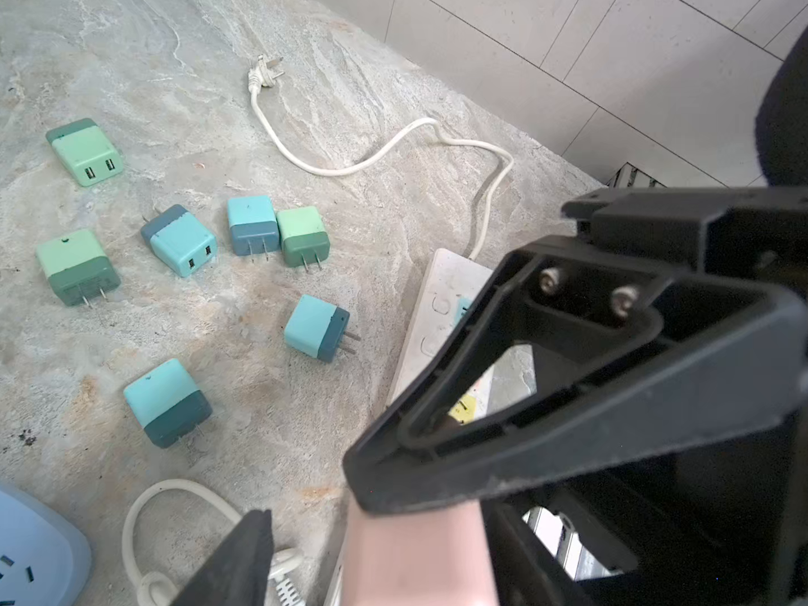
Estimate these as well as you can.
Horizontal move in the image needed to bring the teal plug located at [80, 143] to the blue cube socket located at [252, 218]: right.
The blue cube socket located at [252, 218] is offset from the blue square socket block located at [181, 241], in the camera's directions, by 2.1 inches right, 0.9 inches up and 0.9 inches forward.
The answer for where the teal plug is vertically in the image relative to the blue square socket block located at [181, 241] is up.
